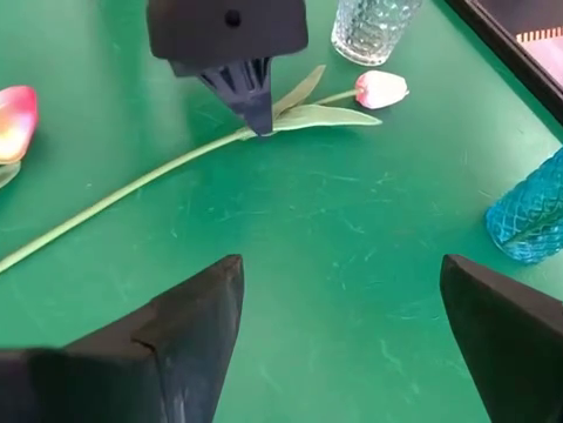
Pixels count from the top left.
Please estimate how far the spot at <446, 87> lies from the spot at <224, 316>. Report lengths in cm. 36.1 cm
If I'm looking through this camera, how far away is the spot at <1, 189>? Report lengths in cm. 22.5 cm
If I'm looking through this camera, how far away is the spot at <224, 316>? Report lengths in cm. 8.7 cm
Okay, how far behind the spot at <72, 290> does the spot at <158, 73> sit? Report lengths in cm. 9.3 cm
Let me know whether the spot at <69, 214> is farther from the camera than 15 cm. (yes/no) yes
